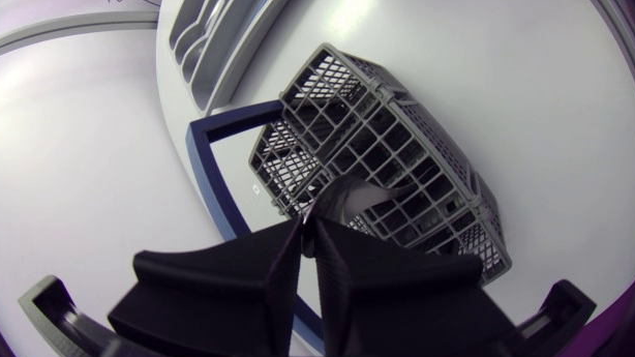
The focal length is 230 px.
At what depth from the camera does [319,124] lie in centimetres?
18.6

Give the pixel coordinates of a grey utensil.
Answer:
(345, 198)

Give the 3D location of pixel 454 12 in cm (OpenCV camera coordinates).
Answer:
(15.0, -17.1, 17.1)

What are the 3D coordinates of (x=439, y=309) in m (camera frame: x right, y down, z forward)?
(0.024, 0.026, 0.036)

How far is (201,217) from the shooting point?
0.62 m

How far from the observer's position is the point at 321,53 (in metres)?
0.15

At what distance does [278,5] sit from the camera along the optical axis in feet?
0.87

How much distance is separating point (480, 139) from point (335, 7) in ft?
0.78

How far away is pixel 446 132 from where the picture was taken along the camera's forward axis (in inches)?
8.58

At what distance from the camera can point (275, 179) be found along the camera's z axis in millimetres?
223

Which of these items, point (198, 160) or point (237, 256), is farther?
point (198, 160)

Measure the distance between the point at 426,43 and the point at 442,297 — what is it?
0.25 metres

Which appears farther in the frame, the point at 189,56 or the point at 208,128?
the point at 189,56

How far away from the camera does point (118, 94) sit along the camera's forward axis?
0.59 m

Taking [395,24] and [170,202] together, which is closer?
[395,24]

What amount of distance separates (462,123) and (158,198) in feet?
2.34

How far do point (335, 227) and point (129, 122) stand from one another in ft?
2.75

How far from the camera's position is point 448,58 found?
0.20 m
